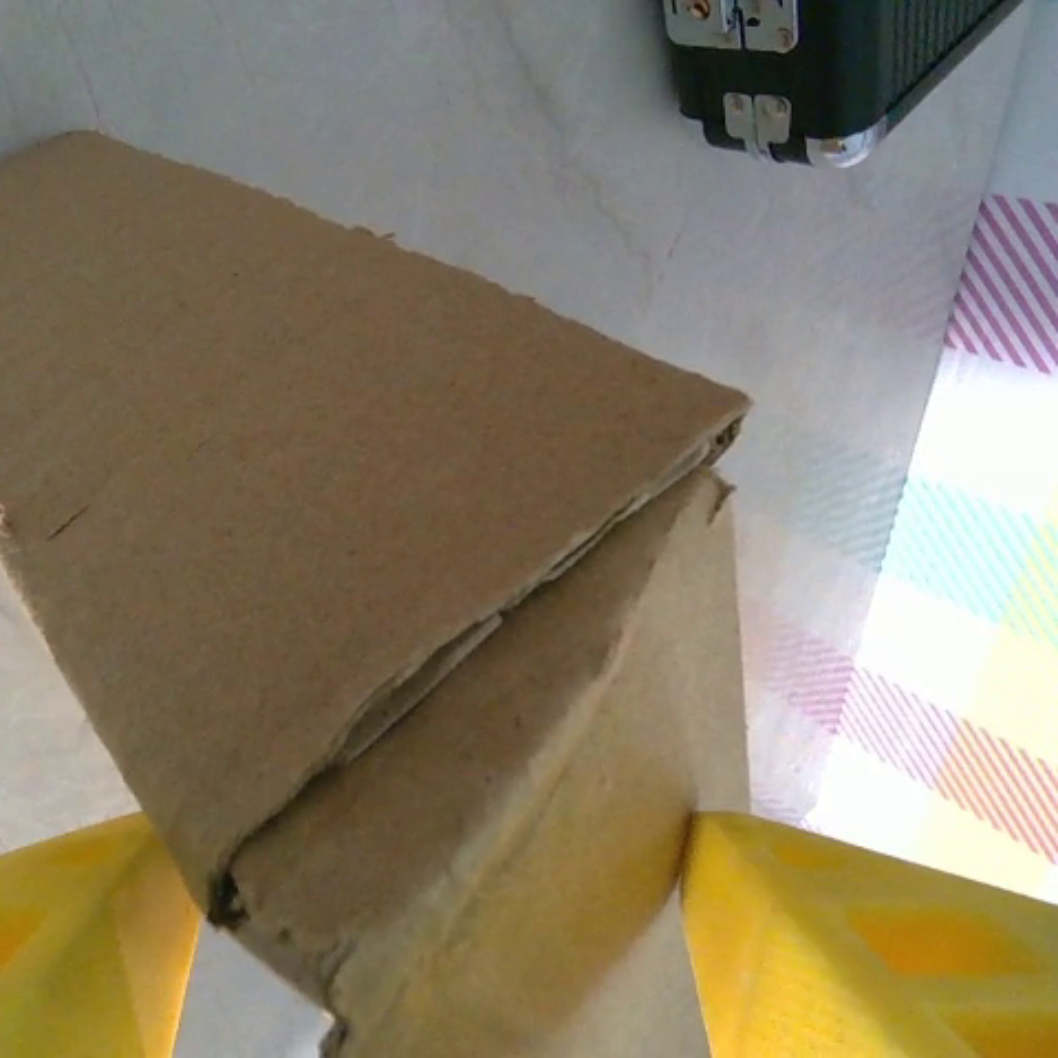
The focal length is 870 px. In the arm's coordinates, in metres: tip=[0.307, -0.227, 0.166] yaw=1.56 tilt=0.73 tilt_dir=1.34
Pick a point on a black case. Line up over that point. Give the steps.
Black case: pixel (785, 78)
Spot straight below the gripper: (440, 859)
Error right in the image ≈ 0.205 m
Error up in the image ≈ 0.050 m
Image right, in the arm's axes = (cos(yaw), sin(yaw)) = (cos(1.56), sin(1.56)) = (0.011, 1.000)
Image up, in the arm's axes = (-sin(yaw), cos(yaw)) = (-1.000, 0.011)
Move = error right * image right + error up * image up = 0.205 * (0.011, 1.000) + 0.050 * (-1.000, 0.011) = (-0.048, 0.206) m
New position = tip + move = (0.307, -0.227) + (-0.048, 0.206) = (0.259, -0.021) m
Length of the move = sqrt((-0.048)^2 + 0.206^2) = 0.212 m
Lined up before moving (within 0.02 m)? 0.212 >= 0.02, so no
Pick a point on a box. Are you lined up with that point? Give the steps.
Box: pixel (364, 541)
Spot straight below the gripper: (440, 859)
Error right in the image ≈ 0.002 m
Error up in the image ≈ 0.034 m
Image right, in the arm's axes = (cos(yaw), sin(yaw)) = (cos(1.56), sin(1.56)) = (0.011, 1.000)
Image up, in the arm's axes = (-sin(yaw), cos(yaw)) = (-1.000, 0.011)
Move = error right * image right + error up * image up = 0.002 * (0.011, 1.000) + 0.034 * (-1.000, 0.011) = (-0.034, 0.002) m
New position = tip + move = (0.307, -0.227) + (-0.034, 0.002) = (0.273, -0.225) m
Length of the move = sqrt((-0.034)^2 + 0.002^2) = 0.034 m
Lined up (within 0.02 m)? 0.034 >= 0.02, so no
